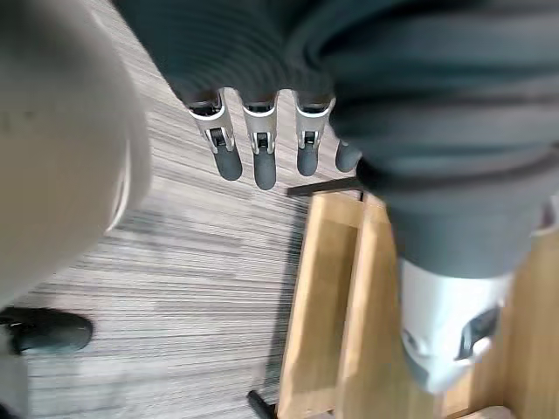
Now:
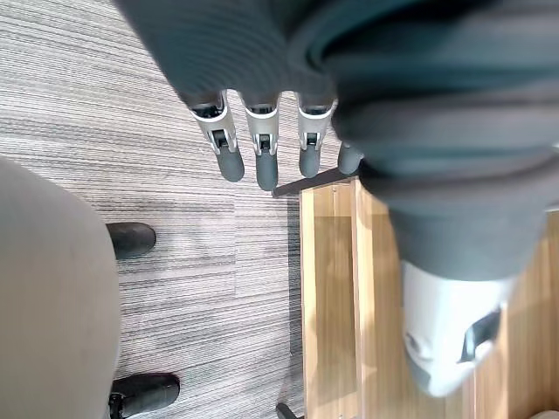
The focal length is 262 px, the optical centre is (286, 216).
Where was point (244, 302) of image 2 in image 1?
[241, 285]
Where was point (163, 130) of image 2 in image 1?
hidden
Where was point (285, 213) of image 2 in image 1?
[292, 212]
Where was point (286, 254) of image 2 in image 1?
[286, 249]
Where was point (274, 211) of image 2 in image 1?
[283, 208]
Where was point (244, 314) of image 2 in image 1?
[238, 296]
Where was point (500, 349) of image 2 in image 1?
hidden
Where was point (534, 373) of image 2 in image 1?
[496, 368]
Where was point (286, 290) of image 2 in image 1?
[281, 283]
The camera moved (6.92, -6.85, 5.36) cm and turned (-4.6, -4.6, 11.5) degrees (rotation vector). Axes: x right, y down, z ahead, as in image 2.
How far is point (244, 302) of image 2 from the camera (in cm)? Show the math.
Match in image 1: (241, 285)
Lens distortion: small
Corrected for the turn = (241, 285) rotated by (4.6, 4.6, -11.5) degrees = (275, 268)
Parallax in y = 268 - 302 = -34 px
Pixels from centre = 268 - 216 = 52 px
Depth = (focal length * move down - pixels from centre * move ahead) / parallax = (262 * (-6.85) - 52 * 5.36) / (-34) = (-1794.7 - 278.72) / (-34) = -2073.42 / (-34) = 61.0 cm
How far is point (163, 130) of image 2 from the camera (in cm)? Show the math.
Match in image 1: hidden, so can't triangulate
Depth ≈ 52.8 cm
